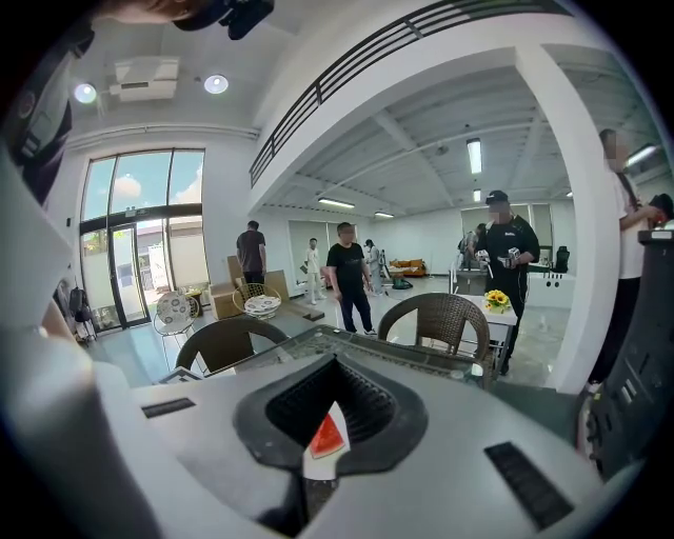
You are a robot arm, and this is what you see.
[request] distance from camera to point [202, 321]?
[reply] Close to 99.6 in.
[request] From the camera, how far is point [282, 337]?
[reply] It's about 30.5 in away.
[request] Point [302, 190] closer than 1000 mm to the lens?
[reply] No.
